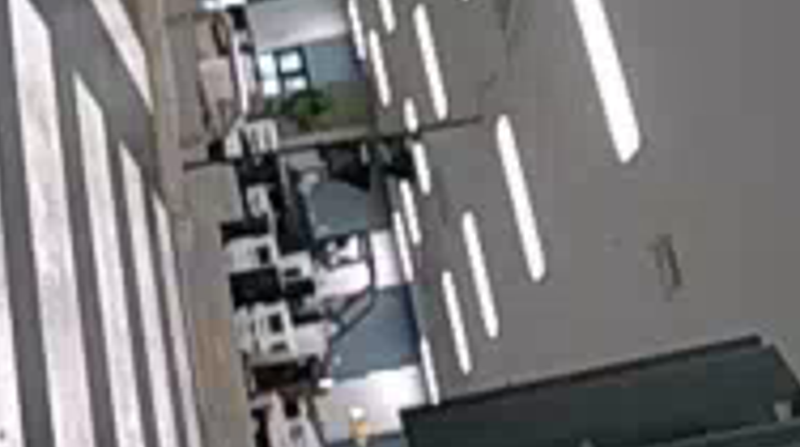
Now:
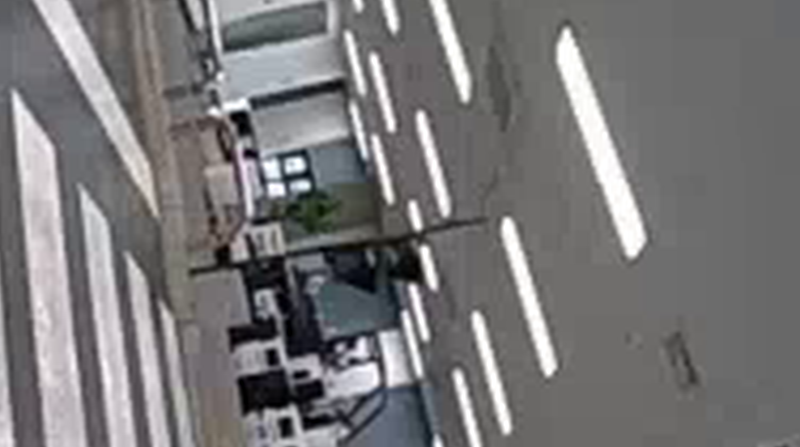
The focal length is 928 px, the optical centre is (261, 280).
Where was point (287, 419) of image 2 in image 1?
[276, 315]
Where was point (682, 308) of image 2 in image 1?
[671, 211]
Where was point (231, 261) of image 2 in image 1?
[225, 156]
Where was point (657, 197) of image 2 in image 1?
[653, 99]
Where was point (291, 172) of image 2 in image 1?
[286, 69]
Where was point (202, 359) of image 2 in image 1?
[194, 255]
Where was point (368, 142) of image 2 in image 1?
[365, 40]
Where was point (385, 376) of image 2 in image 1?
[375, 277]
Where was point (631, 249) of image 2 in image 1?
[626, 151]
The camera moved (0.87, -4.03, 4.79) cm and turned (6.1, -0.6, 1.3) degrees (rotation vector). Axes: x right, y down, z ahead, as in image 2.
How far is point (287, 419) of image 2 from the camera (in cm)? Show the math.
Match in image 1: (276, 315)
Lens distortion: small
With the camera's turn undone = (276, 315) rotated by (-6.1, 0.6, -1.3) degrees = (288, 414)
Disparity in y = 414 - 419 = -5 px, too small to triangulate
Estimated depth: about 826.4 cm
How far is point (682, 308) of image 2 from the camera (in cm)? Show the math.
Match in image 1: (671, 211)
Lens distortion: small
With the camera's turn undone = (671, 211) rotated by (-6.1, 0.6, -1.3) degrees = (681, 300)
Disparity in y = 300 - 308 = -8 px, too small to triangulate
Estimated depth: about 423.8 cm
